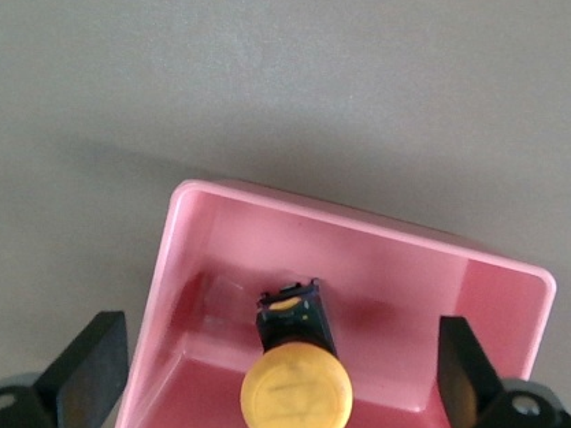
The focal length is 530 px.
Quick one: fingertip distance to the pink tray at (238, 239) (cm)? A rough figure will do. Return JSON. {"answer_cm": 10}
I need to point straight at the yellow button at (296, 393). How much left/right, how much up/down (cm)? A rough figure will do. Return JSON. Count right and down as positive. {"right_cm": 0, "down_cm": 3}
